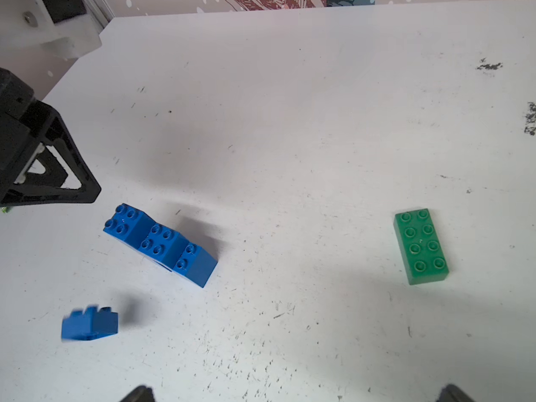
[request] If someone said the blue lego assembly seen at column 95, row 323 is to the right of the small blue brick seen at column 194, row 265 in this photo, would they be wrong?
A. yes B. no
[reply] A
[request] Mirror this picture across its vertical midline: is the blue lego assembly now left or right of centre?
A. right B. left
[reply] A
